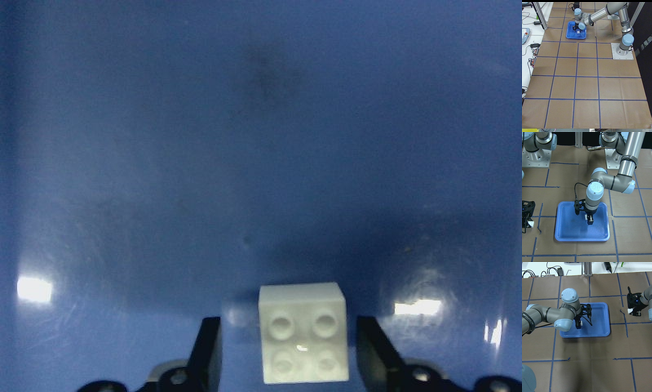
distance from fingertips to the white block seen at [302, 343], in centimeters? No need to be exact.
Answer:
2
